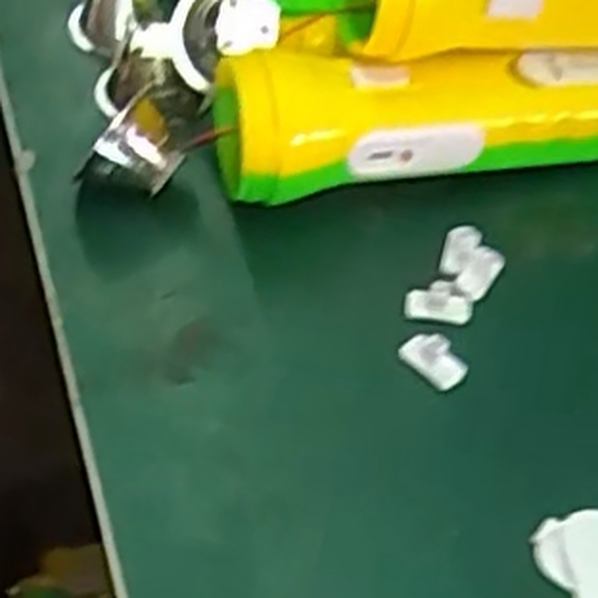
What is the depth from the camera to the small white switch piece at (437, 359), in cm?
34.1
